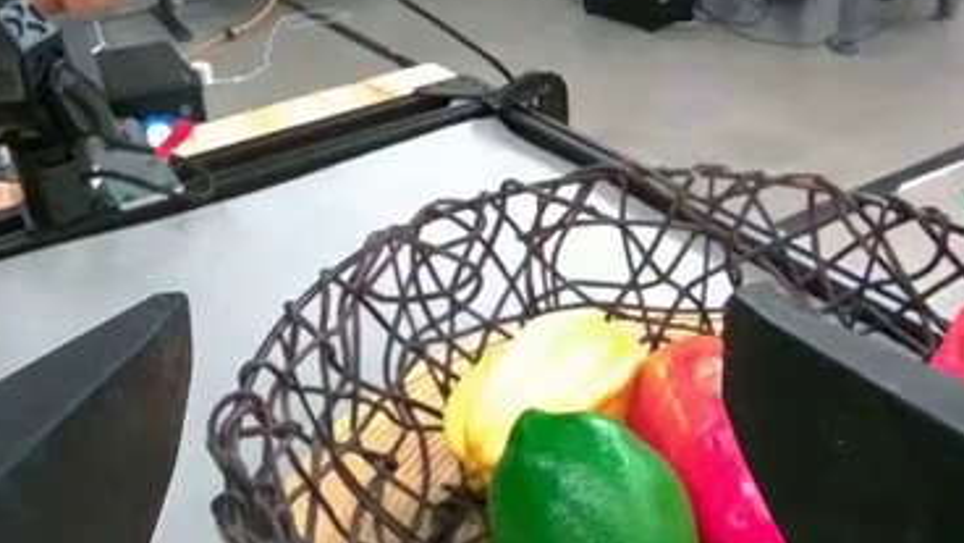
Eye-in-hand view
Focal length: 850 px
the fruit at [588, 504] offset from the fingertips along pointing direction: 12.5 centimetres
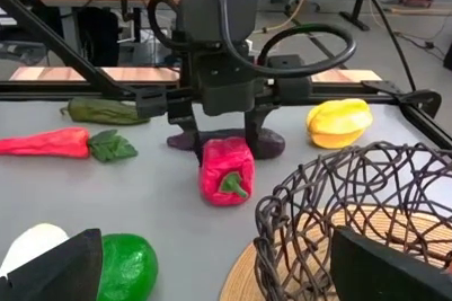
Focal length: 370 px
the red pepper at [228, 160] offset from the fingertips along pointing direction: 28.9 centimetres
